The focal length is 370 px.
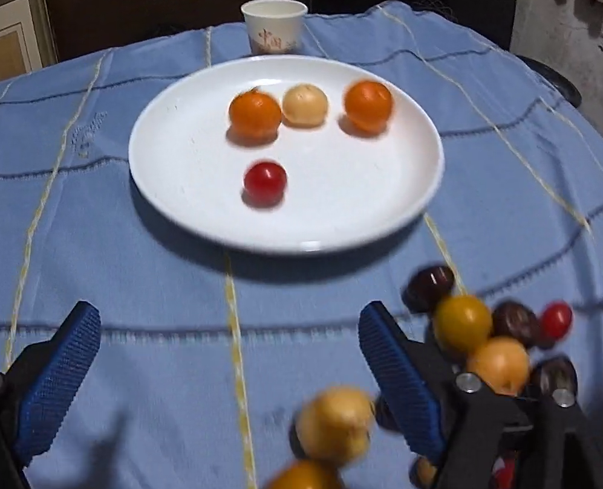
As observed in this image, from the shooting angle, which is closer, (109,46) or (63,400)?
(63,400)

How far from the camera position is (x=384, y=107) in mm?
311

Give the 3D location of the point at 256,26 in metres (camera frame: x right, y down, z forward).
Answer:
(-0.039, -0.230, 0.343)

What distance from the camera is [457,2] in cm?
115.6

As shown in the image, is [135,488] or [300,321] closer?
[135,488]

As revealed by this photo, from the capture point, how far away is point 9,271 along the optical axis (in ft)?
0.721

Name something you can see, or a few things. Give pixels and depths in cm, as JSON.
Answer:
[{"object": "paper cup", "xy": [273, 26], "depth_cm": 34.0}, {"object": "yellow fruit", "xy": [334, 421], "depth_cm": 15.8}, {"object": "white plate", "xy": [173, 174], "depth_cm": 28.0}]

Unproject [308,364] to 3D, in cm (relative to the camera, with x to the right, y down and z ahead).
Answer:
(0.6, 7.0, 21.0)

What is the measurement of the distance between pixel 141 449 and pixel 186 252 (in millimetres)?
136

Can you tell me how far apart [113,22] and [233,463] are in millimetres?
1250

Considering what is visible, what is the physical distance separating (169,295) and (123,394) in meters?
0.072

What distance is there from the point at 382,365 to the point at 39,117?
17.79 inches

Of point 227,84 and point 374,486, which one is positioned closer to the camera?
point 374,486

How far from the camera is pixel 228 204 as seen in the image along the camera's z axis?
27.0cm

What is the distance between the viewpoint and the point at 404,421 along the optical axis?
85mm

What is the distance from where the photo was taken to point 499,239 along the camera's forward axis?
0.908ft

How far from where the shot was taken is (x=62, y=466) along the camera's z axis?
0.150 metres

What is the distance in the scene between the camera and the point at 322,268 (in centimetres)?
24.9
